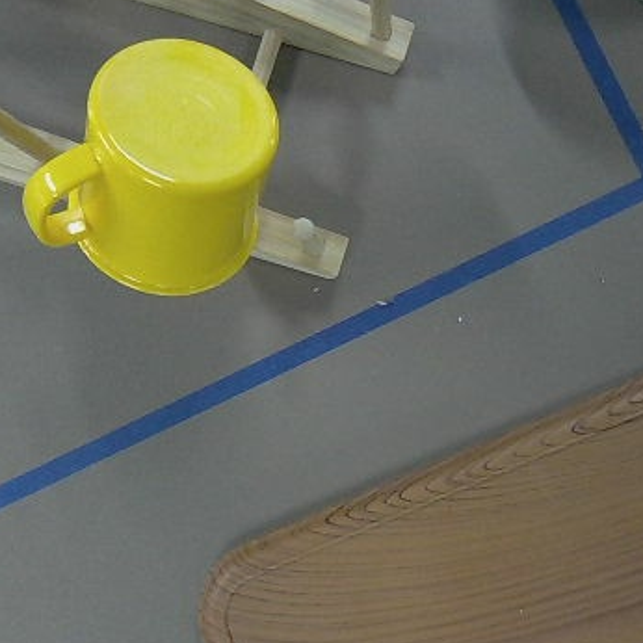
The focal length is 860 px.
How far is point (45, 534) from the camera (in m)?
0.397
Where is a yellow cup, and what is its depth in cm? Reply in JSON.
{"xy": [160, 184], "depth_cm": 28.7}
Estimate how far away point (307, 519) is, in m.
0.383
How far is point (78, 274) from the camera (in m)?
0.404
